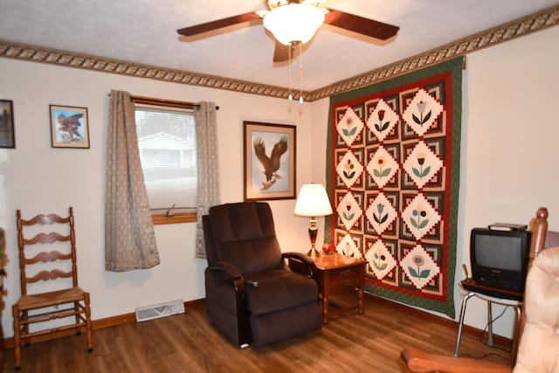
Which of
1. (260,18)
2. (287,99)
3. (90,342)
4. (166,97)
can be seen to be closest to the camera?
(260,18)

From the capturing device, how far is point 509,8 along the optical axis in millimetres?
2311

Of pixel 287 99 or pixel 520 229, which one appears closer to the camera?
pixel 520 229

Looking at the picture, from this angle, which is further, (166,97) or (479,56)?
(166,97)

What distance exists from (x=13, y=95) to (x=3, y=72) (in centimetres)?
19

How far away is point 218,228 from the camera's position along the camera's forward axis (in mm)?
3234

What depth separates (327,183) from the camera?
4.31 m

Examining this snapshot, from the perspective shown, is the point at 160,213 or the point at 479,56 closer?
the point at 479,56

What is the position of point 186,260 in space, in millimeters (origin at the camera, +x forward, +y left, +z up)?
(3670, 985, -786)

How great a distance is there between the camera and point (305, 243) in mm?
4566

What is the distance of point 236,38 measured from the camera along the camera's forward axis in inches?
108

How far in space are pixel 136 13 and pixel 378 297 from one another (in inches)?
134

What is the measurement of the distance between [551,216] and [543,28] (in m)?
1.31

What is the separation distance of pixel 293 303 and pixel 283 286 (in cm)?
16

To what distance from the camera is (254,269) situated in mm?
3242

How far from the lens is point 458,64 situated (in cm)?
291

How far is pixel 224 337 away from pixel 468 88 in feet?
9.72

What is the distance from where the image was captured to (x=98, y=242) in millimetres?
3193

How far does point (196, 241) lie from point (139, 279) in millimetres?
657

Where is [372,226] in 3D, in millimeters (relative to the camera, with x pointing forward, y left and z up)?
(3707, -995, -430)

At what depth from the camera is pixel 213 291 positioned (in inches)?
121

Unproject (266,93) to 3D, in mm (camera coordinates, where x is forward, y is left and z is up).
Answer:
(4172, 152, 1125)

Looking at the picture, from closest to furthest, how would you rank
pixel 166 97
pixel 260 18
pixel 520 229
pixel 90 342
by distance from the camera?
pixel 260 18 → pixel 520 229 → pixel 90 342 → pixel 166 97
